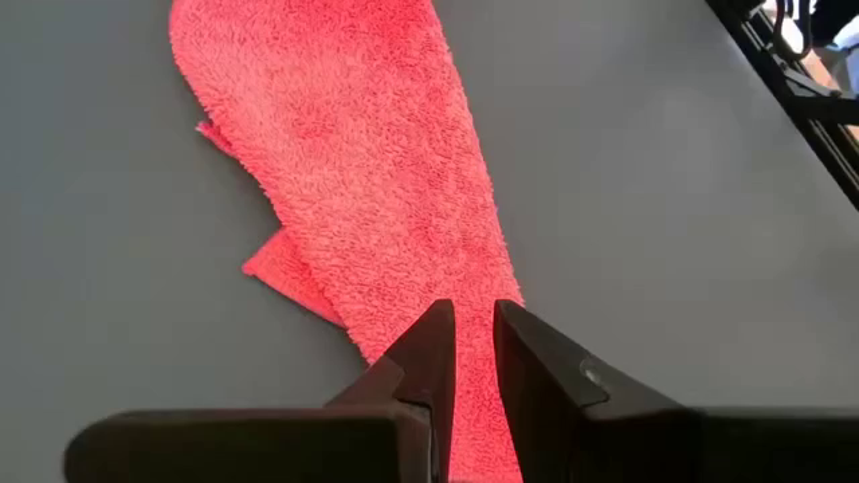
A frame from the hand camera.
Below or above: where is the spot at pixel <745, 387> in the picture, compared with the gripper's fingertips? below
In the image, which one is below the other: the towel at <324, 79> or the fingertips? the fingertips
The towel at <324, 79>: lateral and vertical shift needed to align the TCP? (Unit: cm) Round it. left 7 / up 6
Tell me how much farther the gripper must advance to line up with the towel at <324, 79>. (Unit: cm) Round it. 16
